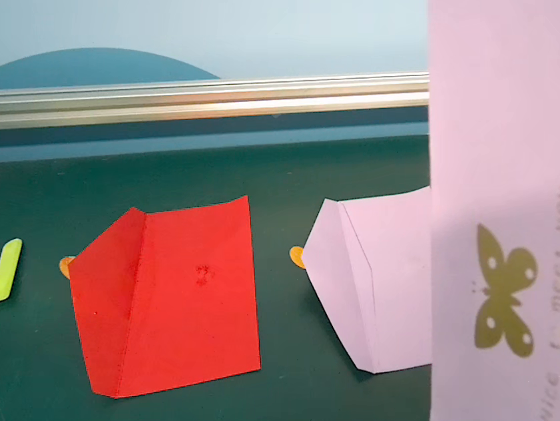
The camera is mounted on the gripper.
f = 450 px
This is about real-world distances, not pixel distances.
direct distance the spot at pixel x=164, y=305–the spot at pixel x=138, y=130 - 10.0 inches.
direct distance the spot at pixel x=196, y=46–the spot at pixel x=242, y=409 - 15.3 inches.
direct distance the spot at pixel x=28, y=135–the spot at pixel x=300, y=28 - 13.4 inches.
